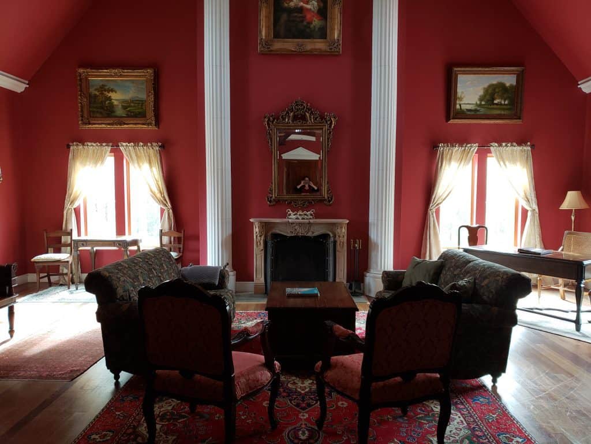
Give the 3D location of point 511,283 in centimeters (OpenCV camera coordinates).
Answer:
(172, 49, 311)

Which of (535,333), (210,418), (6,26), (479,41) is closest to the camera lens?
(210,418)

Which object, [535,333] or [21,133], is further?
[21,133]

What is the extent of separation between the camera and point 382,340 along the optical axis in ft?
7.10

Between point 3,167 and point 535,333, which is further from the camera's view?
point 3,167

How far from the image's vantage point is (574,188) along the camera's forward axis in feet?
22.5

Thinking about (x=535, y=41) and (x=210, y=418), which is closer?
(x=210, y=418)

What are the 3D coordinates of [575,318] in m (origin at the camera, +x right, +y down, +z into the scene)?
(3.65, 1.26, 5.11)

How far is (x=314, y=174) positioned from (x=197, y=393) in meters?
4.68

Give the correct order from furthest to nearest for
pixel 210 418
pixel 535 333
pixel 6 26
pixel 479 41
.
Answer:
pixel 479 41 → pixel 6 26 → pixel 535 333 → pixel 210 418

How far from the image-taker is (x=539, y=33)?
667cm

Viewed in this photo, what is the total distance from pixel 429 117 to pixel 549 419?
516 cm

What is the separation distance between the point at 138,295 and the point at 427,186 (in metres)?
5.75

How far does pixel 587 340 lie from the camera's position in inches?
174

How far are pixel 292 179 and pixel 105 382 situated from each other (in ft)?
13.4

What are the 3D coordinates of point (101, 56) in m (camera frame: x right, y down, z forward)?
(-3.44, -2.94, 6.95)

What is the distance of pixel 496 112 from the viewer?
6805 mm

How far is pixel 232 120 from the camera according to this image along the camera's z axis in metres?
6.48

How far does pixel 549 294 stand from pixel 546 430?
445cm

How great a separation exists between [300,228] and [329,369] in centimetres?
390

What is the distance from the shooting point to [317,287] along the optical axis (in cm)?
418

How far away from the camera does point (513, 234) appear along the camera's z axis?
23.3 feet

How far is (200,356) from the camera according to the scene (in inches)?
88.0
